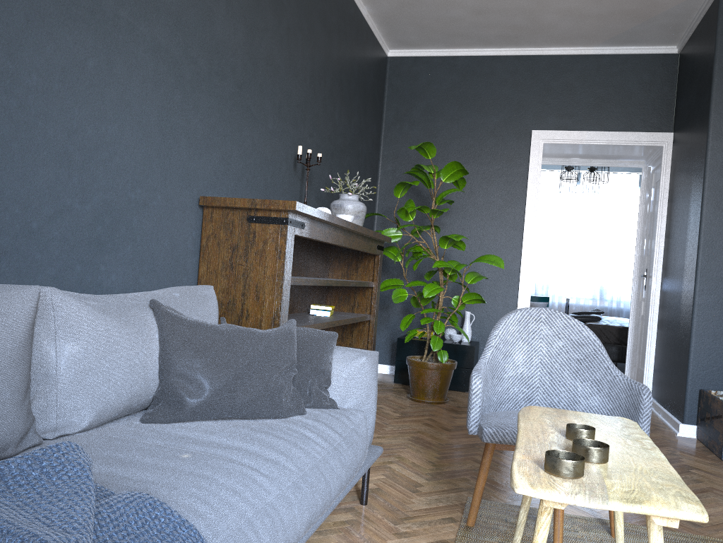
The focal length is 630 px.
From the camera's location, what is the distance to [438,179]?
573 cm

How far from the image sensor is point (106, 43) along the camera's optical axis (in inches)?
82.8

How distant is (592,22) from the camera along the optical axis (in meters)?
4.89

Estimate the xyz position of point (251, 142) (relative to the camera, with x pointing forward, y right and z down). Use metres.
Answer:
(3.22, -0.57, -0.71)

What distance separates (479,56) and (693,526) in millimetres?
4371

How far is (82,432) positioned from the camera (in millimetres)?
1616

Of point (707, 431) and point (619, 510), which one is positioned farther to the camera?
point (707, 431)

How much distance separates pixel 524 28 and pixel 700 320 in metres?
2.68

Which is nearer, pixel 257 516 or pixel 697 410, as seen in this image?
pixel 257 516

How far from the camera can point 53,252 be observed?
6.38 feet

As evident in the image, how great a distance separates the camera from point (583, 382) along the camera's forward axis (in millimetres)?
2431

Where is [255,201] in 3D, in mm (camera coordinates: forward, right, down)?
(2664, -449, -341)

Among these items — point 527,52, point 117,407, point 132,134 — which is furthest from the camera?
point 527,52

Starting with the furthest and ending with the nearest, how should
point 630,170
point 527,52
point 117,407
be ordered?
point 630,170 > point 527,52 > point 117,407

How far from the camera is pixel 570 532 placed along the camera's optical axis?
2.30 meters

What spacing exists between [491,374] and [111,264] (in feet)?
4.76

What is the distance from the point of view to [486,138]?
221 inches

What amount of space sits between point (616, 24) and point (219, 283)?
3936 millimetres

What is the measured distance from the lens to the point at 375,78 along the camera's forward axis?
5.49m

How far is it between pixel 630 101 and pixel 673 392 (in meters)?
2.46

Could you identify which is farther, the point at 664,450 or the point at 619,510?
the point at 664,450

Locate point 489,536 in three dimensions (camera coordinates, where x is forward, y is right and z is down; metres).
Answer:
(2.20, 0.45, 0.90)

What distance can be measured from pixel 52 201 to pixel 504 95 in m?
4.51
